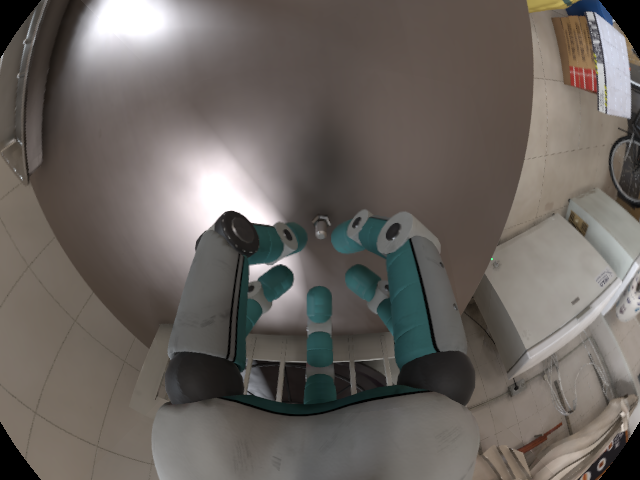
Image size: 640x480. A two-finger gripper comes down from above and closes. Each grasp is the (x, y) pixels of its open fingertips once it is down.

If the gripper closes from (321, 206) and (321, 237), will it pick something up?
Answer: Yes

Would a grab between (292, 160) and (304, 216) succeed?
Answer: No

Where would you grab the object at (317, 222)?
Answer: [[302, 222], [338, 221]]

